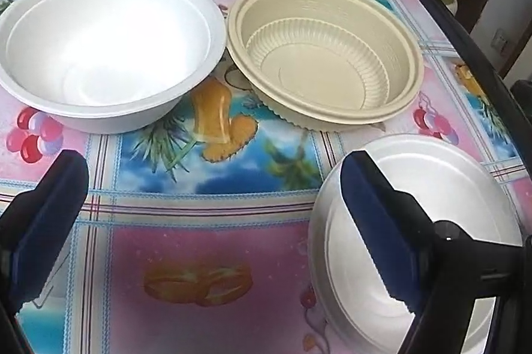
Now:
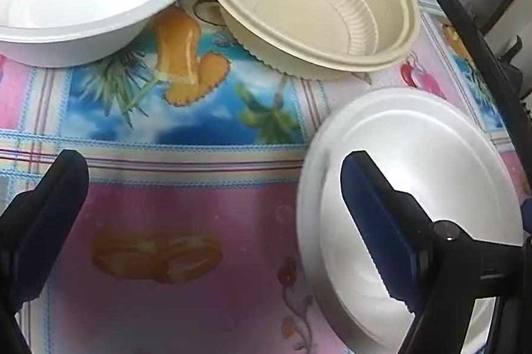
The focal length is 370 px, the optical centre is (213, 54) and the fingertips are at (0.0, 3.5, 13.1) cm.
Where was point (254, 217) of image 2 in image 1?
[280, 251]
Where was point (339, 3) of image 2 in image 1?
[354, 59]
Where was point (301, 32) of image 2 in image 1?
[319, 93]
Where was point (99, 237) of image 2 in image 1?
[150, 270]
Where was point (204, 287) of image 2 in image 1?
[237, 309]
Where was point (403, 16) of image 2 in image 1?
[409, 67]
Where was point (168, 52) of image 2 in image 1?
[204, 116]
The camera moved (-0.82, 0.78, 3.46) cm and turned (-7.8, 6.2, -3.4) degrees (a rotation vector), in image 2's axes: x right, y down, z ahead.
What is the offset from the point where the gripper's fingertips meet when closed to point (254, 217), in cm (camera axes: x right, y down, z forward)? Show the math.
In image 1: (280, 251)
Lens distortion: too large to triangulate
Estimated depth: about 15.0 cm
Right of the camera: about 1.8 cm
Down from the camera: about 7.1 cm
Offset = (right, down, depth) - fingertips = (1.8, 7.1, 15.0) - (0.0, 3.5, 13.1) = (1.8, 3.6, 1.9) cm
If I closed now, would that point be between the fingertips? no
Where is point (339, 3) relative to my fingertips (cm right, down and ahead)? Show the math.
In image 1: (354, 59)
Lens distortion: too large to triangulate
Estimated depth: about 25.8 cm
Right of the camera: about 9.2 cm
Down from the camera: about -3.7 cm
Offset = (right, down, depth) - fingertips = (9.2, -3.7, 25.8) - (0.0, 3.5, 13.1) = (9.2, -7.2, 12.7) cm
If I closed now, would that point be between the fingertips? no
